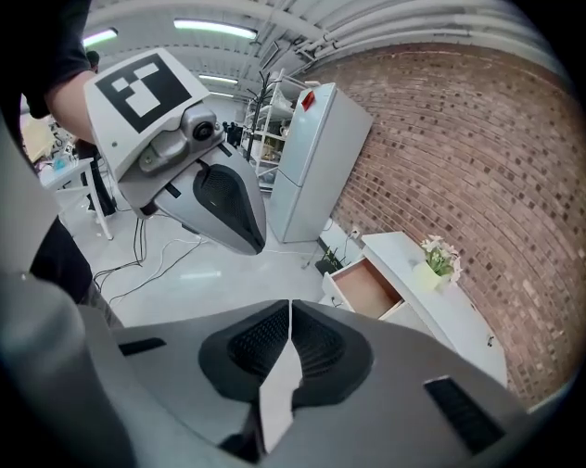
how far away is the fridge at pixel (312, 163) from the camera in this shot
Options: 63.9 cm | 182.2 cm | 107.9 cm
107.9 cm
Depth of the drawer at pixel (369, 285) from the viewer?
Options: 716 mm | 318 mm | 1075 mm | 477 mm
716 mm
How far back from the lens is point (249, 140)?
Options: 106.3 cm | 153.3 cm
153.3 cm
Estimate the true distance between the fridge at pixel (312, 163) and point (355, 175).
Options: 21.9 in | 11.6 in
21.9 in
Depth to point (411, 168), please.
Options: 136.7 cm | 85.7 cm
85.7 cm
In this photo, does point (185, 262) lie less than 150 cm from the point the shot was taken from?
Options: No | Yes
Yes
